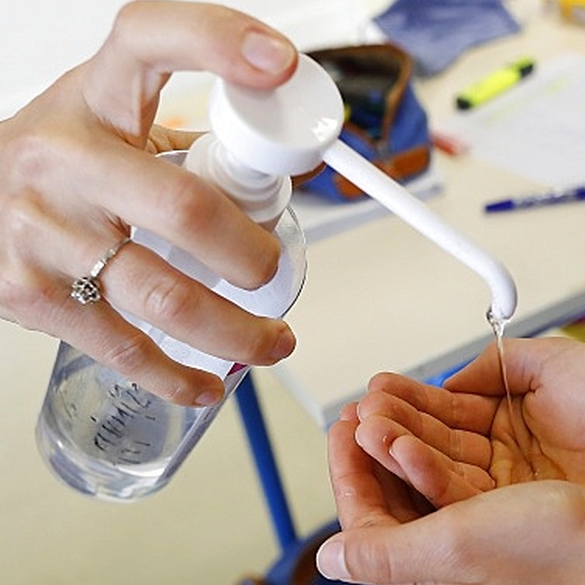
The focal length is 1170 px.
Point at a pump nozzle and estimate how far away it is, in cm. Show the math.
Position in the image: (314, 140)
Endpoints: (221, 81), (515, 292)
Apparent size = √((515 - 221)² + (292 - 81)²) = 362 px
True size ≈ 11.7 cm
Depth = focal length · true size / apparent size = 1170 · 11.7 / 362 = 37.8 cm
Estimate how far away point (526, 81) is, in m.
1.013
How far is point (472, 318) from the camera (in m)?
0.734
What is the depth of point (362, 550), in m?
0.445
